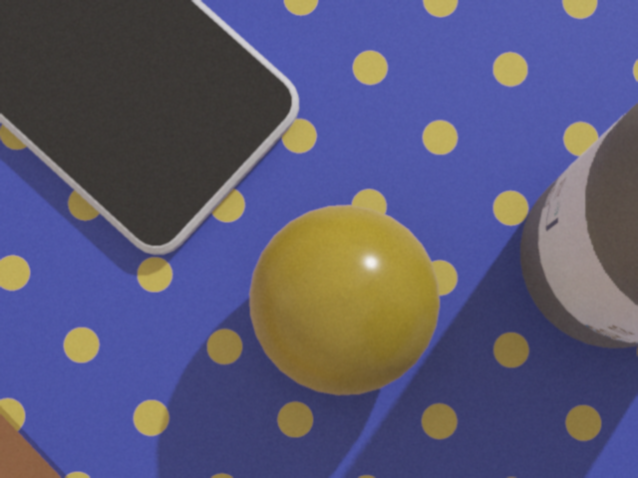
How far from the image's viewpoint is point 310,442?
464 mm

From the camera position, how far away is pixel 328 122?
47.5 centimetres

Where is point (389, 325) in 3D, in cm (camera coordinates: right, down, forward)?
(2.0, 2.4, 41.5)

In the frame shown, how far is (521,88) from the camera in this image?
18.76 inches

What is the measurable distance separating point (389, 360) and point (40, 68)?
0.488 feet

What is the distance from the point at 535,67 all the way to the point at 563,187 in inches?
3.53

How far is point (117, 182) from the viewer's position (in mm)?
465

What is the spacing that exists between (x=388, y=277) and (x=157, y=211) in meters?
0.088

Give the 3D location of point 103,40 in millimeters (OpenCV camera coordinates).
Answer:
(-69, -63, 470)

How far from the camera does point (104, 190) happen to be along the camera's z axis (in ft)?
1.524

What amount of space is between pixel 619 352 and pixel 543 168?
0.207 feet

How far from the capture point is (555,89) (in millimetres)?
477

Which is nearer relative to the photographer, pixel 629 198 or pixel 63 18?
pixel 629 198

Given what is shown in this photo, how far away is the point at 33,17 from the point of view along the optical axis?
0.471 metres

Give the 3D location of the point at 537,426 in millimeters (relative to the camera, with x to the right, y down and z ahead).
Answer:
(69, 59, 464)

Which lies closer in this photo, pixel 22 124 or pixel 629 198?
pixel 629 198

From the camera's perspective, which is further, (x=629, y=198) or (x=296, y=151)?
(x=296, y=151)

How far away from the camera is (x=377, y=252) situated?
1.370ft

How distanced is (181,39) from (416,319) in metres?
0.123

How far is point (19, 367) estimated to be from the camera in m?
0.466

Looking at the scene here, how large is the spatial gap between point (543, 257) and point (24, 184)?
0.552 ft
